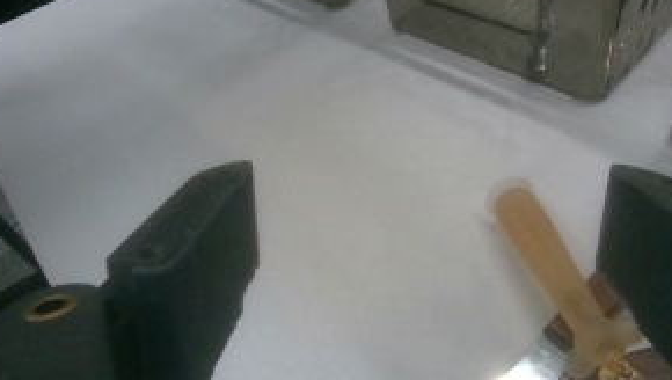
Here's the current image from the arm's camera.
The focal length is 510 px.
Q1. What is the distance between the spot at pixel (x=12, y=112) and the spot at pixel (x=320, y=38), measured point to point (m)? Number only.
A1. 0.226

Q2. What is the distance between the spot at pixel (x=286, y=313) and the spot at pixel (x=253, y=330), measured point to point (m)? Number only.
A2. 0.014

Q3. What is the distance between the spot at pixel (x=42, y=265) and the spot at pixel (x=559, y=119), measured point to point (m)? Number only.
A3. 0.268

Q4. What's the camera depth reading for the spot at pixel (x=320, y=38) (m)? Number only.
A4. 0.346

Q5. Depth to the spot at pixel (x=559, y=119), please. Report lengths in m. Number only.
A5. 0.243

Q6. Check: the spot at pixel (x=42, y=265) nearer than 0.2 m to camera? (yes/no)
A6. No

